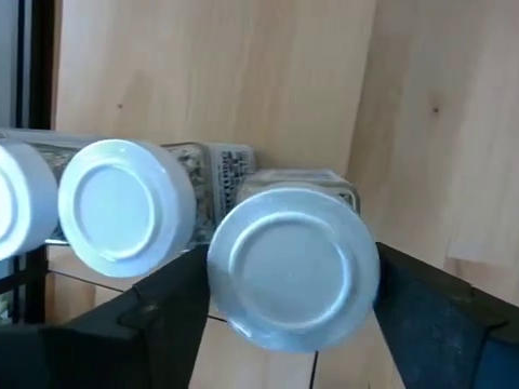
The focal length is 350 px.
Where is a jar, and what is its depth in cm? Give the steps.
Pixel: (294, 266)
Endpoints: (208, 260), (378, 260)
Span in the image = 378 − 208 = 170 px
Actual span ≈ 4.4 cm
Distance from the camera = focal length × actual span ÷ span in the image = 350 × 4.4 ÷ 170 = 9.1 cm
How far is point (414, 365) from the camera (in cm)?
7.9
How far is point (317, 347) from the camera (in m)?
0.09
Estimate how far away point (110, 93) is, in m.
0.22
